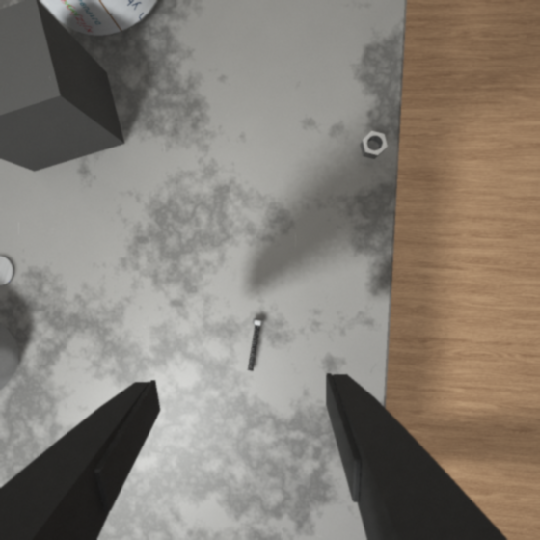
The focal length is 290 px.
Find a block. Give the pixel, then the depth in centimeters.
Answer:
[50, 93], 13.5 centimeters

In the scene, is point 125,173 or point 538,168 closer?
point 125,173

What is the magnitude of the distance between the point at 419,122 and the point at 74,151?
962mm

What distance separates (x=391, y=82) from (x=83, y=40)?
0.656 ft

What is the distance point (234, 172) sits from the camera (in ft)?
0.595

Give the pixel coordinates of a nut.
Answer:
[377,139]

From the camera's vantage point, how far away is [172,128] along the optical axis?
18.4cm

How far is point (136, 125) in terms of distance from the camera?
18.6 centimetres

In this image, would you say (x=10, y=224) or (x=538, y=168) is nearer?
(x=10, y=224)

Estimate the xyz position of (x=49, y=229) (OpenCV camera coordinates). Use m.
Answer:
(-0.147, -0.027, 0.191)

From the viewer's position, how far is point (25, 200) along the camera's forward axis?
192mm

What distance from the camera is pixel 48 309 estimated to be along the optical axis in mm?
192

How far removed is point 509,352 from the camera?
2.779 ft

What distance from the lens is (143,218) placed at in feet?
0.611

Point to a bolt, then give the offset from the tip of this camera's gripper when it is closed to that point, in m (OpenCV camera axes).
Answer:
(255, 342), offset (0.002, -0.004, 0.061)

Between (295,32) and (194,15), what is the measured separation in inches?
2.59

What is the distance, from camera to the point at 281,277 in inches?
7.08

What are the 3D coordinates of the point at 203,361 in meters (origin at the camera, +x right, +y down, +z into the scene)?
(-0.042, 0.059, 0.184)

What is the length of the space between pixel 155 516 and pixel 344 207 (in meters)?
0.234
